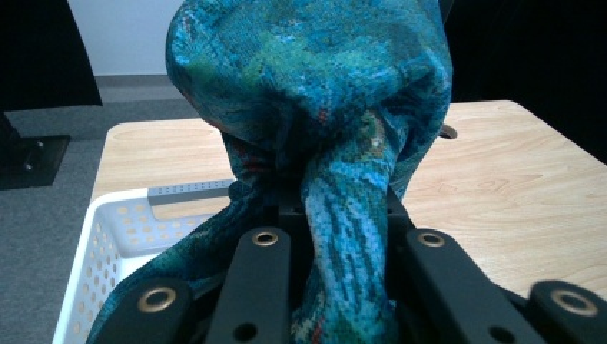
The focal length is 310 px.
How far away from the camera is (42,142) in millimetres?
1320

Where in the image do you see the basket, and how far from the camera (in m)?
(108, 242), 0.282 m

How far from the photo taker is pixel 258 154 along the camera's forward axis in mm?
105

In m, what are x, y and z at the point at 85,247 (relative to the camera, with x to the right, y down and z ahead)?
(-0.169, 0.058, 0.239)

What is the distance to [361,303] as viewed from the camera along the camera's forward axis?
0.214 ft

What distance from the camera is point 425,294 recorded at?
0.06m

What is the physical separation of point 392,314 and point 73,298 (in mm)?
235

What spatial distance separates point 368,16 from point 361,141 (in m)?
0.03

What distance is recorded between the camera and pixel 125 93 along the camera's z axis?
1.64 m

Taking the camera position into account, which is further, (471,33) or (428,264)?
(471,33)

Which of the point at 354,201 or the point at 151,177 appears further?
the point at 151,177

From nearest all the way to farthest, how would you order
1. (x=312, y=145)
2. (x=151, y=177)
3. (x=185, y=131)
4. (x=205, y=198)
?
1. (x=312, y=145)
2. (x=205, y=198)
3. (x=151, y=177)
4. (x=185, y=131)

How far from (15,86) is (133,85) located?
596 mm

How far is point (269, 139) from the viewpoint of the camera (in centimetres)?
9.4

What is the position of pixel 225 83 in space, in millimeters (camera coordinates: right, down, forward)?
(-20, -22, 79)

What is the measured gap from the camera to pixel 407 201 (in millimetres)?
420

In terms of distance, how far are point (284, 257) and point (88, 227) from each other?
25.5cm

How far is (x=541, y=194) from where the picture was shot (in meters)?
0.47
